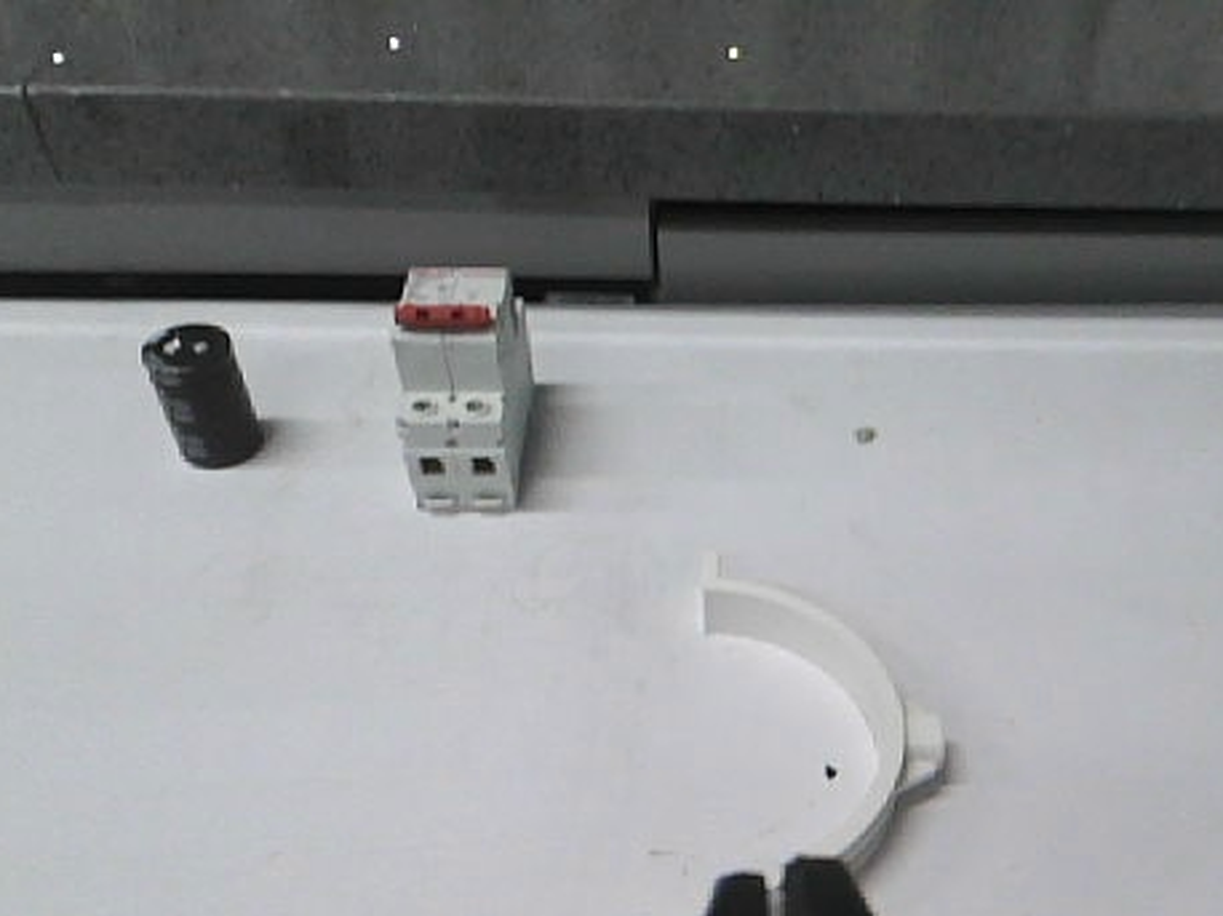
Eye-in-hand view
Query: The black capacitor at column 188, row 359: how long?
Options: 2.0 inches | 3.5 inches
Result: 2.0 inches
